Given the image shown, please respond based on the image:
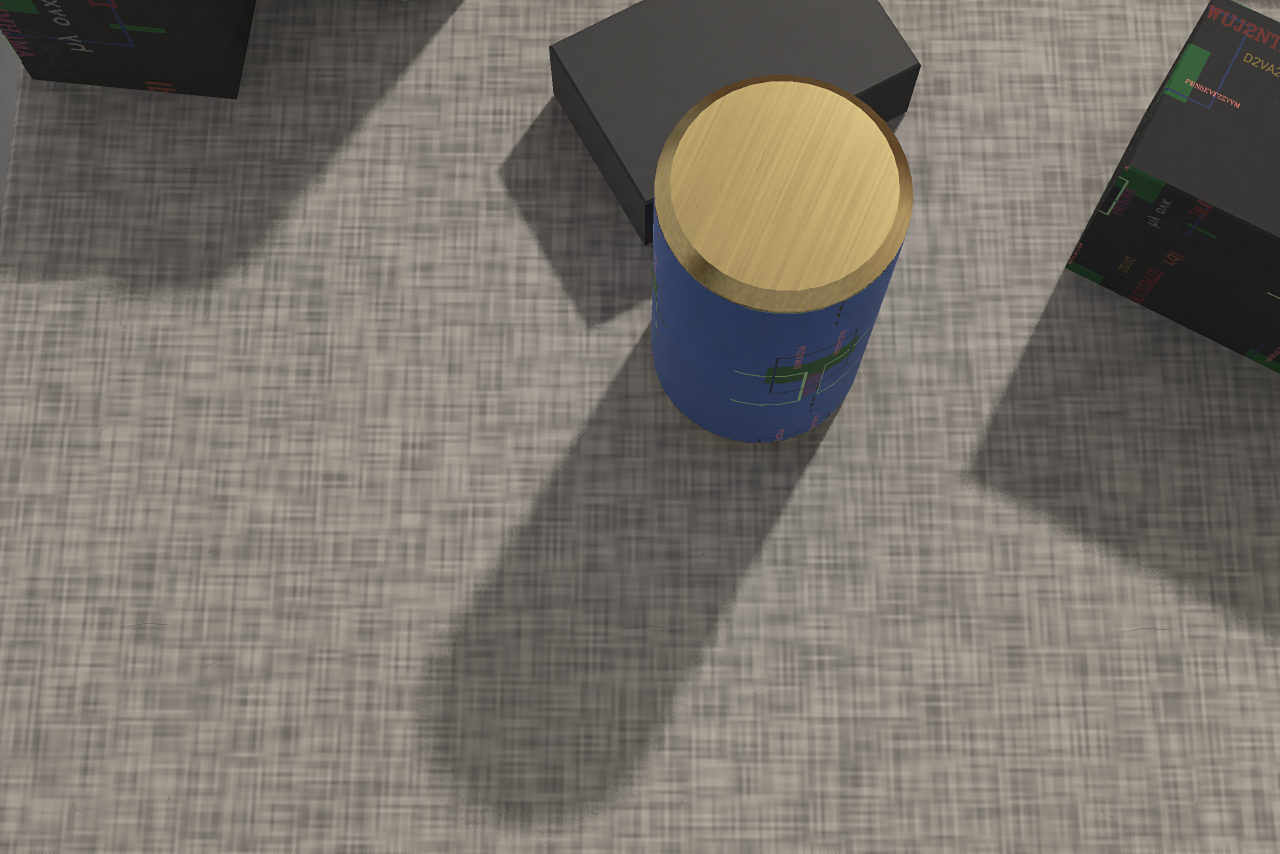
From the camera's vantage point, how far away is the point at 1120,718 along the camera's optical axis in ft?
1.74

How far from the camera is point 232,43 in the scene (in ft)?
1.90

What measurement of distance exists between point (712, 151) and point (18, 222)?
0.25 metres

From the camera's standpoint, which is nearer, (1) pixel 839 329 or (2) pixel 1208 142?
(1) pixel 839 329

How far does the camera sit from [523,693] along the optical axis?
53.3 centimetres

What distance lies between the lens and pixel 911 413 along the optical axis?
55.9 centimetres

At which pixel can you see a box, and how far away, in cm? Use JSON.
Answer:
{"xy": [702, 53], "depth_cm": 56.0}

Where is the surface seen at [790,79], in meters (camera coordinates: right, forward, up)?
(0.039, 0.459, 0.090)

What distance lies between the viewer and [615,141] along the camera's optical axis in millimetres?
551

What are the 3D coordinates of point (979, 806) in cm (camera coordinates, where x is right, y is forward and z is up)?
(10.0, 52.3, -11.2)

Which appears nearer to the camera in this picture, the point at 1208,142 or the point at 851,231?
the point at 851,231

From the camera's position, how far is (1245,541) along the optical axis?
0.55 m

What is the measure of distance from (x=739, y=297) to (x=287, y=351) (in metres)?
0.18

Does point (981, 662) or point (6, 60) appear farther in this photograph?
point (6, 60)

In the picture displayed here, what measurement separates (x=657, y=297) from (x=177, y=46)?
7.20 inches

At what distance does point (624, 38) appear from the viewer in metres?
0.56

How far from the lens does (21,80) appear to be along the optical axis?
59.4 centimetres

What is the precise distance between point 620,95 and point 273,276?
4.96 inches
